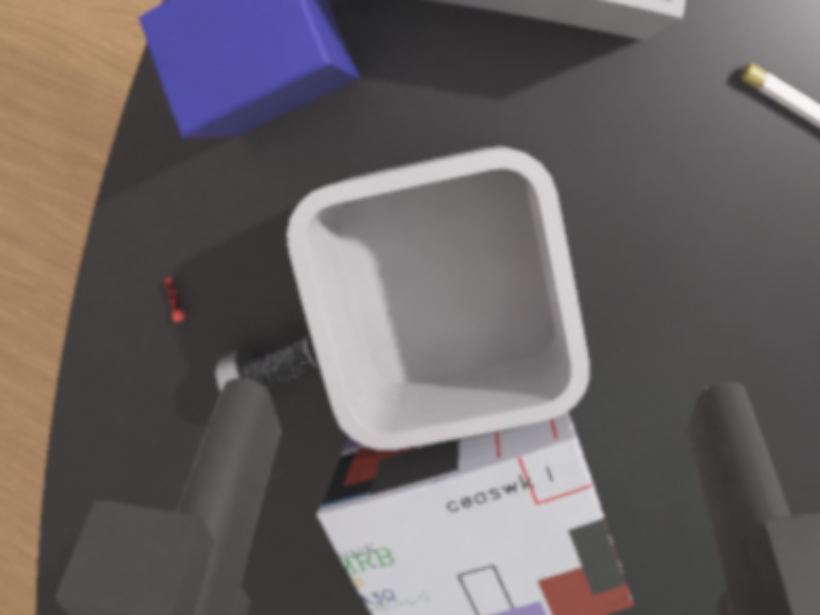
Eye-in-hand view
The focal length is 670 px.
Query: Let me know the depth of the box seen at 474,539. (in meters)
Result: 0.244
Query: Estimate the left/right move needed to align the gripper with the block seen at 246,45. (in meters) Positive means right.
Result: -0.088
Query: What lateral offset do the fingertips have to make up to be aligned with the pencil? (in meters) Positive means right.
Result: +0.158
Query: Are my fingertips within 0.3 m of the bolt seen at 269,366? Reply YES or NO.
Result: YES
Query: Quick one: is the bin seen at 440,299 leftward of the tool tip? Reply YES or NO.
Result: YES
